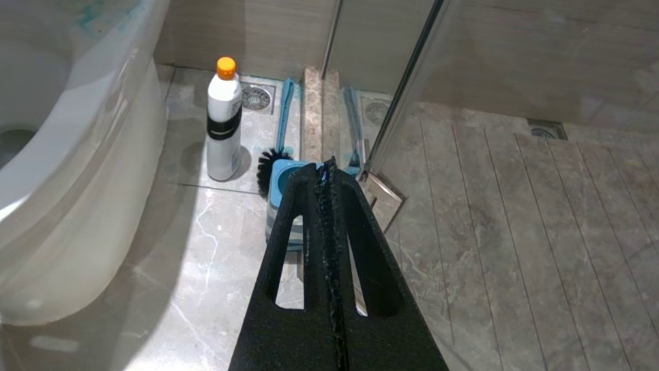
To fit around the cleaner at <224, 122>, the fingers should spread six centimetres.
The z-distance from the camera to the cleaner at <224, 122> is seventy-nine centimetres.
